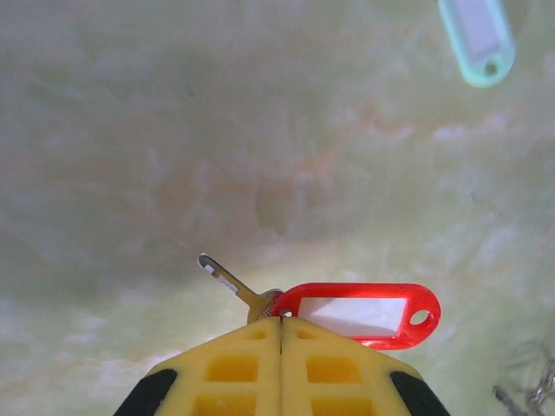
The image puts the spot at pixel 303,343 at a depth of 7.4 cm.
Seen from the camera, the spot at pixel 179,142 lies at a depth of 13.3 cm.
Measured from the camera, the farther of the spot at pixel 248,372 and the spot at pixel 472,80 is the spot at pixel 472,80.
